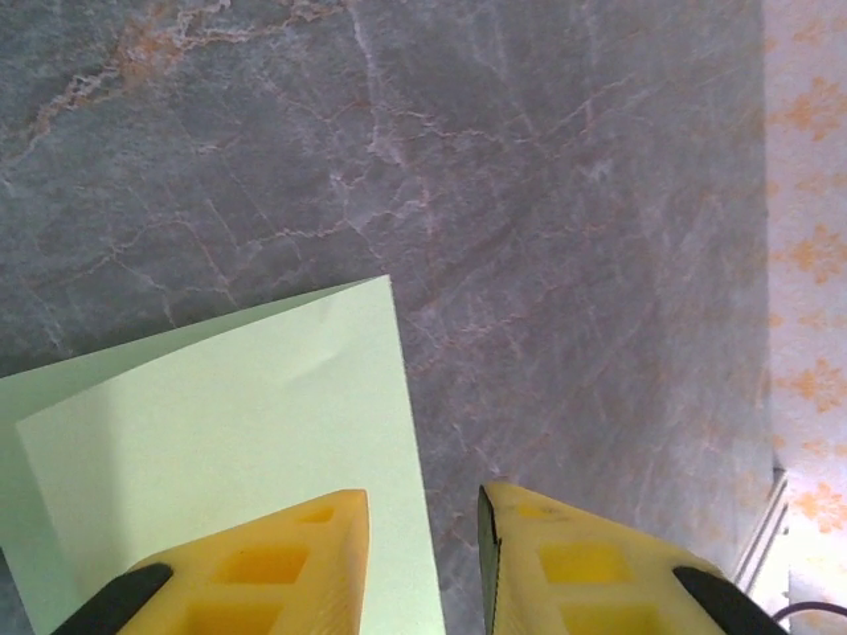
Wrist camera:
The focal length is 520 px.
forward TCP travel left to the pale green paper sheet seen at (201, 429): 2 centimetres.
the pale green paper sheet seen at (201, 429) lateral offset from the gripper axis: Left 5 centimetres.
